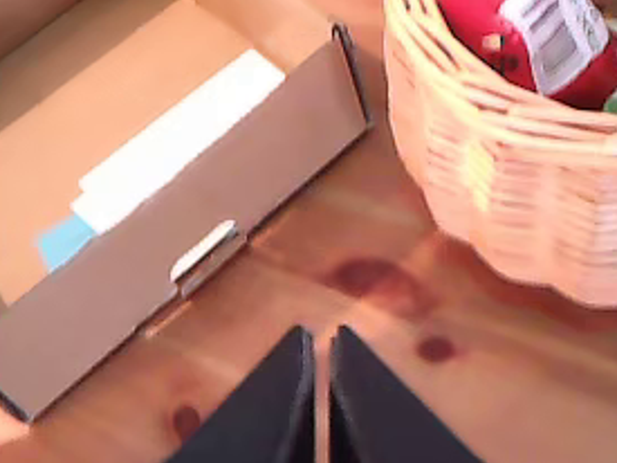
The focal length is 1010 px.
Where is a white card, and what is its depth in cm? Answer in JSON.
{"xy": [176, 135], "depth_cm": 48.1}
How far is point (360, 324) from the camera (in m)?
0.407
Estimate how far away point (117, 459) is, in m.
0.394
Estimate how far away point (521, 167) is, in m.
0.311
